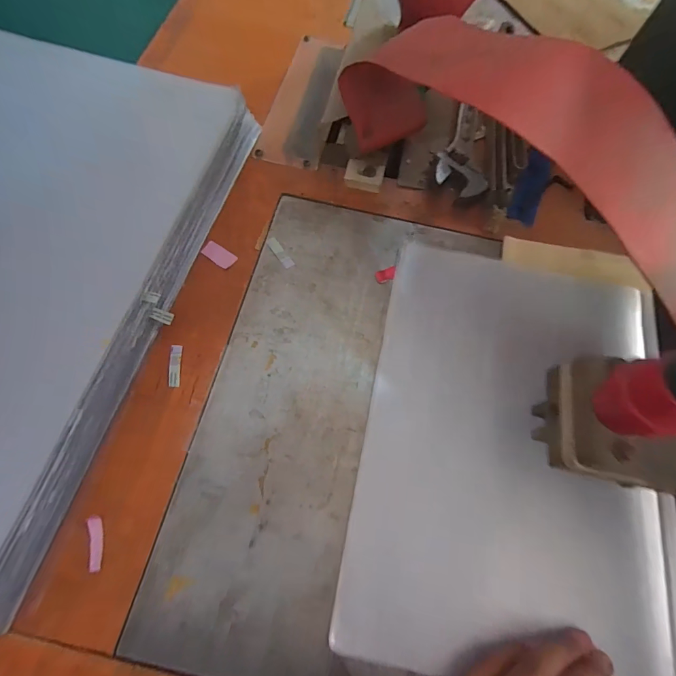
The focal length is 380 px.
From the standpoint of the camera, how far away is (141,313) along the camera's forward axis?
306mm

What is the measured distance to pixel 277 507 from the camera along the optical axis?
0.943ft

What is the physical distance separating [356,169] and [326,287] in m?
0.144

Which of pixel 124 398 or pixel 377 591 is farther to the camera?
pixel 124 398

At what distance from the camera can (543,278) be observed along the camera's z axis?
35.5cm

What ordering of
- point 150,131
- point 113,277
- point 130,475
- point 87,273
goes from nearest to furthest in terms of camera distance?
point 130,475 → point 87,273 → point 113,277 → point 150,131

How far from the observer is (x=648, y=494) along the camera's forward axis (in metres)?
0.297

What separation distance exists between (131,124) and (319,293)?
0.316 meters

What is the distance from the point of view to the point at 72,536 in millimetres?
271

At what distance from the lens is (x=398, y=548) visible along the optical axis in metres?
0.281

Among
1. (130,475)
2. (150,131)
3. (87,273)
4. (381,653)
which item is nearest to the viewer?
(381,653)

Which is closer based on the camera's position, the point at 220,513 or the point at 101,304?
the point at 220,513

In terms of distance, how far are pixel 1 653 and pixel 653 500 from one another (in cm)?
47.0

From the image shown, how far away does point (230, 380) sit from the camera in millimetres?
322

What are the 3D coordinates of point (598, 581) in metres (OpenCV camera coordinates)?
(0.192, 0.180, 0.280)

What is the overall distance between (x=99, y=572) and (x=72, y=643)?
0.041 metres

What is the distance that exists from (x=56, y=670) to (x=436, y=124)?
57.7 centimetres

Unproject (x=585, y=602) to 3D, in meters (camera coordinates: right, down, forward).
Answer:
(0.178, 0.190, 0.273)

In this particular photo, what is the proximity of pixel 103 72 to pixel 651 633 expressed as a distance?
0.706 meters

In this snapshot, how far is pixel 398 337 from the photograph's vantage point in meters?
0.337

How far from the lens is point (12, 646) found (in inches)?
9.69

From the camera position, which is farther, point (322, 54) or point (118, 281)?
point (322, 54)

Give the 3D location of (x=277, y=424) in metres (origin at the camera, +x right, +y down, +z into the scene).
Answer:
(-0.049, 0.070, 0.308)
